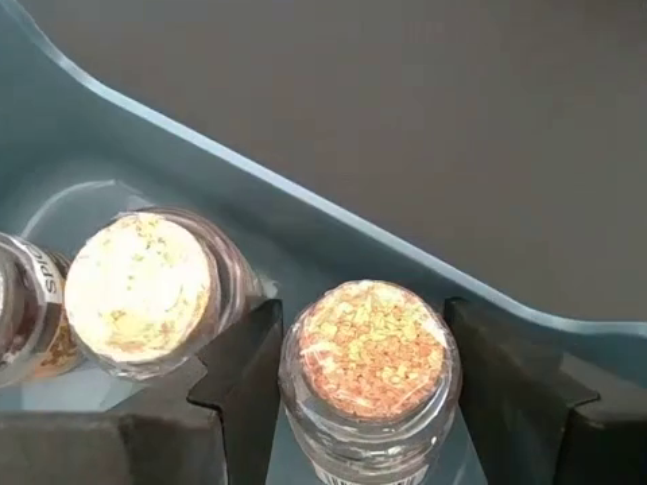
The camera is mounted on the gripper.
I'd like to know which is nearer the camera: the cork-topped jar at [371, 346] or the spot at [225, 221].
the cork-topped jar at [371, 346]
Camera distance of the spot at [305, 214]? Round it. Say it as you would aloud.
eleven centimetres
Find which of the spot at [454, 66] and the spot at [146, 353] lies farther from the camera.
the spot at [454, 66]
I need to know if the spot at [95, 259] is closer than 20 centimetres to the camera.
yes
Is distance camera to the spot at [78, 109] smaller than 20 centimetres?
yes
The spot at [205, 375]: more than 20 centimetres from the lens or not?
no
